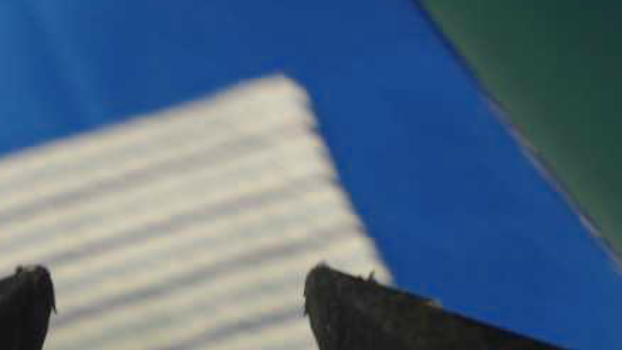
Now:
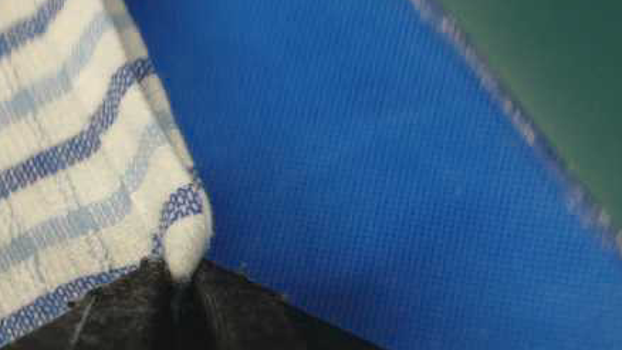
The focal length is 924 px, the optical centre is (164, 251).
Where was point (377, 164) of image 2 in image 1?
[534, 258]
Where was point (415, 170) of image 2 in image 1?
[555, 264]
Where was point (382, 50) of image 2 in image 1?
[538, 205]
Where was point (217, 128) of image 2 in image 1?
[448, 230]
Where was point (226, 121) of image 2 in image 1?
[453, 227]
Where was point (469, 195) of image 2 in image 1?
[584, 280]
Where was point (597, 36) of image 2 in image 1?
out of view
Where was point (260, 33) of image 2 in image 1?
[473, 188]
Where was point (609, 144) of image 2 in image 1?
out of view
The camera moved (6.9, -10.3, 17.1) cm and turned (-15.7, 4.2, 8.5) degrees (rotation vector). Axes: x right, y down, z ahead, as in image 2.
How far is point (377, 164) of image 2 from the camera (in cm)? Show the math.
Same point in image 1: (534, 258)
Lens distortion: small
Corrected for the turn = (534, 258) rotated by (15.7, -4.2, -8.5) degrees = (450, -49)
Shift in y = -49 - 164 = -213 px
Pixels from centre = -49 - 251 = -300 px
Depth = (focal length · move down - pixels from centre · move ahead) / shift = (924 · (-10.3) - (-300) · 17.1) / (-213) = (-9517.2 - (-5130)) / (-213) = -4387.2 / (-213) = 20.6 cm
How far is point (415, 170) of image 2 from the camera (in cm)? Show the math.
Same point in image 1: (555, 264)
Lens distortion: small
Corrected for the turn = (555, 264) rotated by (15.7, -4.2, -8.5) degrees = (471, -46)
Shift in y = -46 - 170 = -216 px
Pixels from centre = -46 - 251 = -297 px
Depth = (focal length · move down - pixels from centre · move ahead) / shift = (924 · (-10.3) - (-297) · 17.1) / (-216) = (-9517.2 - (-5078.7)) / (-216) = -4438.5 / (-216) = 20.5 cm
